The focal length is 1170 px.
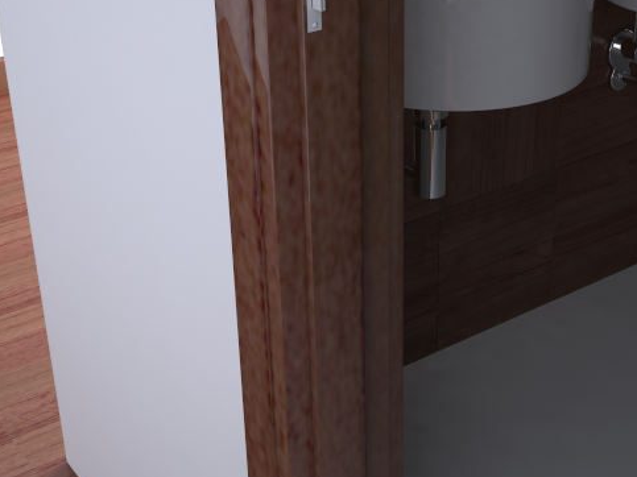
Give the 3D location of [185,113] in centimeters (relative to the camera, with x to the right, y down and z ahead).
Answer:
(-15, -14, 129)

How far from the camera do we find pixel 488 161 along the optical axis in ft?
7.36

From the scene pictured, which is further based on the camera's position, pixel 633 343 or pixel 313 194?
pixel 633 343

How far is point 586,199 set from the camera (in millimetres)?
2464

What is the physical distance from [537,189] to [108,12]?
1211mm

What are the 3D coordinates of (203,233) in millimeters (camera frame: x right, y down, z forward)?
(-131, -5, 1336)

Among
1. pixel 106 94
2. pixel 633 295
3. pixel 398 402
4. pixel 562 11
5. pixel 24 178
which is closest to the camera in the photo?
pixel 398 402

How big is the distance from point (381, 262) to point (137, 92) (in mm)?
376

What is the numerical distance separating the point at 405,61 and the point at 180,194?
42cm

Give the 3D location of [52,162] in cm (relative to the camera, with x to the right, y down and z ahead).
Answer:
(-38, -11, 169)

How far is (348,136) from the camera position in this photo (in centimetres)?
108

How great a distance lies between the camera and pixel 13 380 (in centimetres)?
231

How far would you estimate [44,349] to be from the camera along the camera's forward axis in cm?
240

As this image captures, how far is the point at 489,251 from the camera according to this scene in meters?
2.34

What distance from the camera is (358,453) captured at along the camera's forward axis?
1254 millimetres

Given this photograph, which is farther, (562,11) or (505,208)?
(505,208)

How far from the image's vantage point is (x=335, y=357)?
46.5 inches

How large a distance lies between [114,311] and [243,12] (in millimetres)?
737

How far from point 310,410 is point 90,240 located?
57cm

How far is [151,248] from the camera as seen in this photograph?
147 centimetres

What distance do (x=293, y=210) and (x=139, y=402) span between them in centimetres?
68

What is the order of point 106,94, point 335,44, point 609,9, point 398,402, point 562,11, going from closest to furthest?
point 335,44 < point 398,402 < point 106,94 < point 562,11 < point 609,9

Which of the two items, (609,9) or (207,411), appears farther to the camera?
(609,9)
